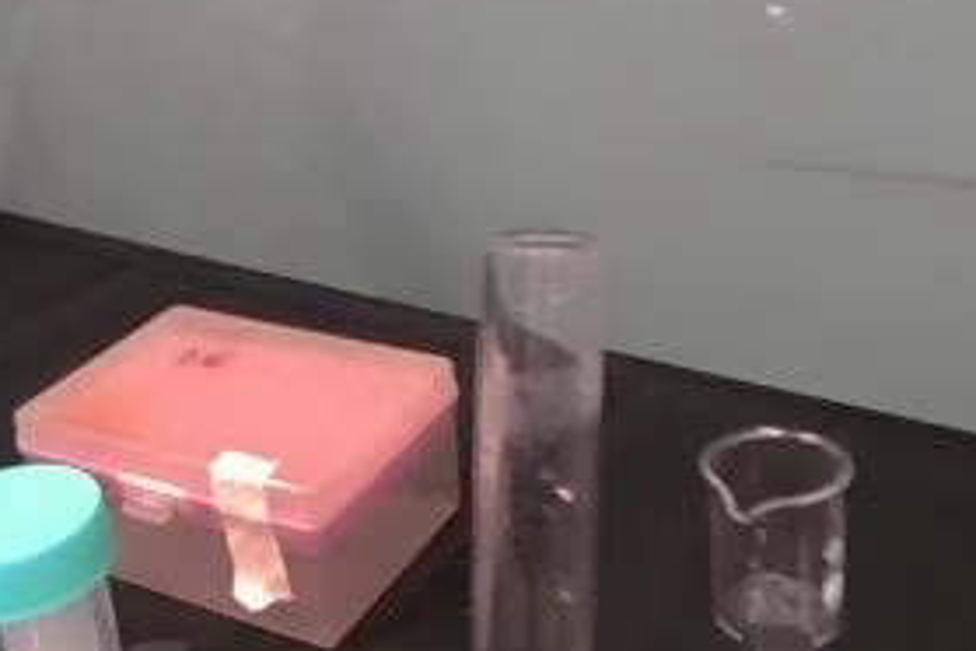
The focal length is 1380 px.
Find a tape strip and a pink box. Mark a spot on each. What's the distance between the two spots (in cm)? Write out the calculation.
Tape strip: pixel (260, 533), depth ≈ 39.3 cm
Pink box: pixel (183, 400), depth ≈ 43.5 cm
Offset in the image plane ≈ 4.2 cm
Depth offset = 43.5 - 39.3 = 4.2 cm
Distance = √(offset in the image plane² + depth offset²) = √(4.2² + 4.2²) = 5.9 cm
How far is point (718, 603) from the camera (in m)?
0.389
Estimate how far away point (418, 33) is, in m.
0.898
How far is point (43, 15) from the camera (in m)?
1.117
